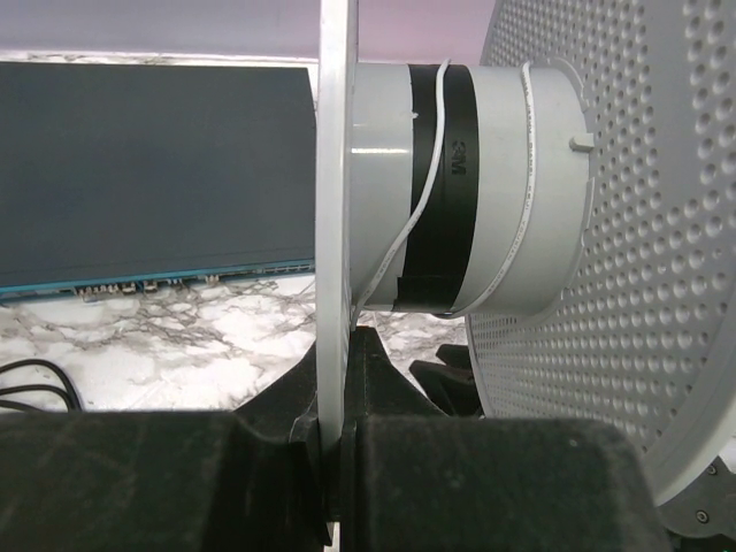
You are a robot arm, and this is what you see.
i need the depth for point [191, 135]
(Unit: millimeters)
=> 555 mm
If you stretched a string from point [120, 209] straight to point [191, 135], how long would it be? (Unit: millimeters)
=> 127 mm
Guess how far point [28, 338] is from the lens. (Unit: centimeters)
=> 48.4 cm
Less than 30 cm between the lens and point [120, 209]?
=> no
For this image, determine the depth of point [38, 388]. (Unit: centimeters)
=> 46.8 cm
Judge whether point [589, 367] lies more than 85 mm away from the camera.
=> yes
